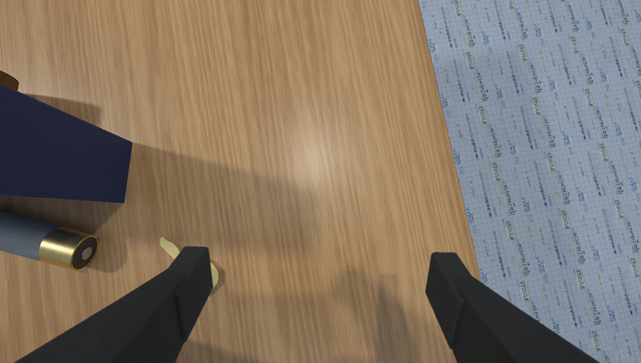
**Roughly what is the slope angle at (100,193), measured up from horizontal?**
90 deg

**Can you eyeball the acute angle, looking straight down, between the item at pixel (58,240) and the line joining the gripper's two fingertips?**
15 deg

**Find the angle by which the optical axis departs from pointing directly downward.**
7 deg

